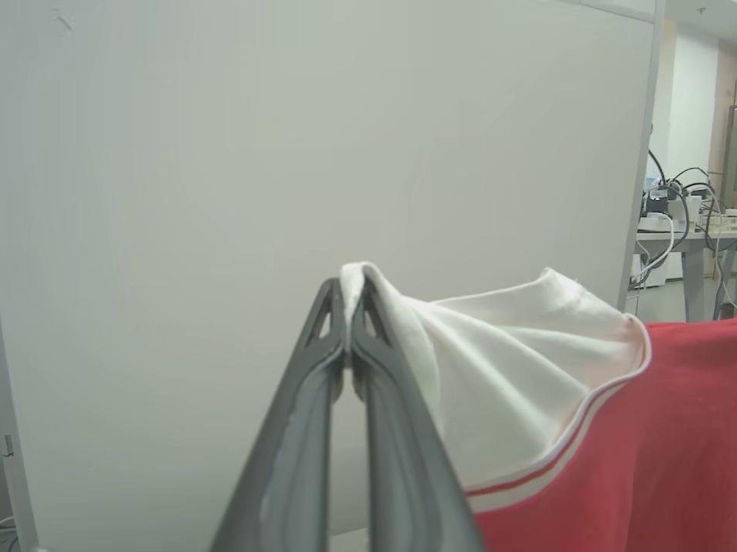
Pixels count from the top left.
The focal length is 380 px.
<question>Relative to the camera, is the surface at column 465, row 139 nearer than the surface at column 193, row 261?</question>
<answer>No</answer>
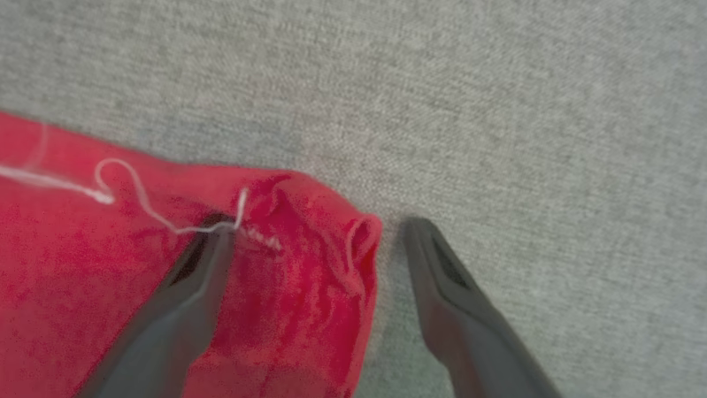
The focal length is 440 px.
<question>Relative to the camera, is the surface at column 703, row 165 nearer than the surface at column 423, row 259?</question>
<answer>No</answer>
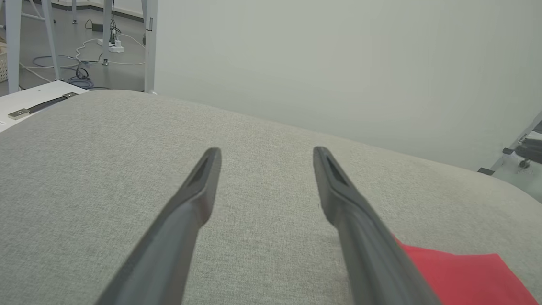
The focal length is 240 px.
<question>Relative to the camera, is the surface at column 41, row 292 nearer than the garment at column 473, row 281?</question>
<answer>Yes</answer>
